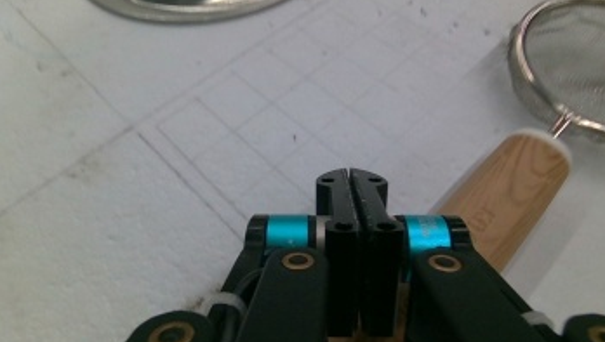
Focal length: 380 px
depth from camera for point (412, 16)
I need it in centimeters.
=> 18.1 centimeters
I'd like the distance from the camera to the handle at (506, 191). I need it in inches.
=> 4.1 inches
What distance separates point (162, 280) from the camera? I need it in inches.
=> 4.6 inches
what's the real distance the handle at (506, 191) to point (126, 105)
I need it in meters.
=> 0.145 meters
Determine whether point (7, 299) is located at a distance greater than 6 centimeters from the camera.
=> yes
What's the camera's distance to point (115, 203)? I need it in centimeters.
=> 13.3 centimeters
